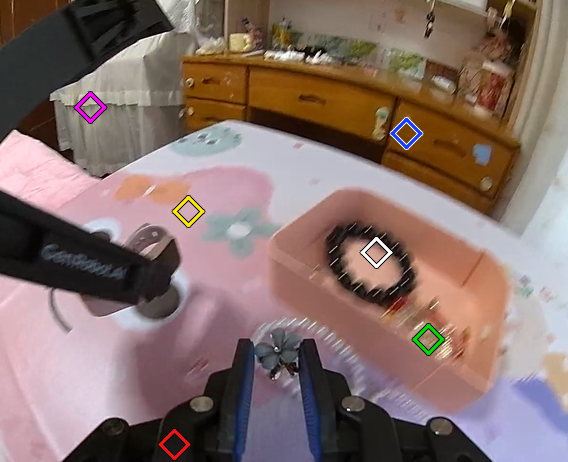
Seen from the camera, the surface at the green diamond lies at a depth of 0.196 m.
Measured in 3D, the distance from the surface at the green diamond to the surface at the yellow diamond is 0.259 m.
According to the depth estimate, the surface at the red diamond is 0.051 m from the camera.
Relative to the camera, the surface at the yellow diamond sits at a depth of 0.303 m.
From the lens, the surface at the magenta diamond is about 1.299 m away.
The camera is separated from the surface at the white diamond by 0.270 m.
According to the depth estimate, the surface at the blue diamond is 0.717 m from the camera.
